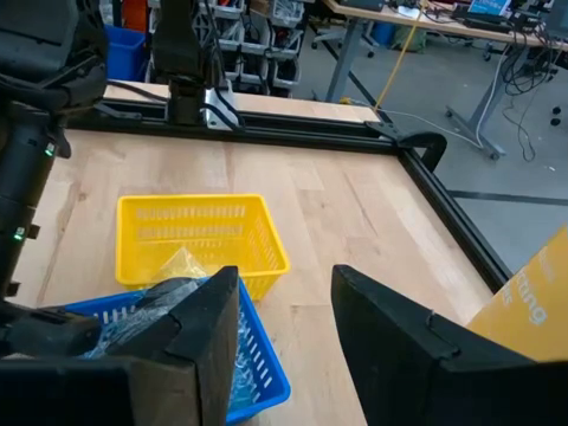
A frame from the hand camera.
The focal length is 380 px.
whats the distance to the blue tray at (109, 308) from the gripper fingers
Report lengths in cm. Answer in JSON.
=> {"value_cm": 21.7}
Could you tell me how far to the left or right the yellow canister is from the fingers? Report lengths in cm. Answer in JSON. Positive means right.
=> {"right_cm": 17.8}
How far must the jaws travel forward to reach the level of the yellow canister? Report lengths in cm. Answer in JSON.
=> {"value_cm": 10.3}
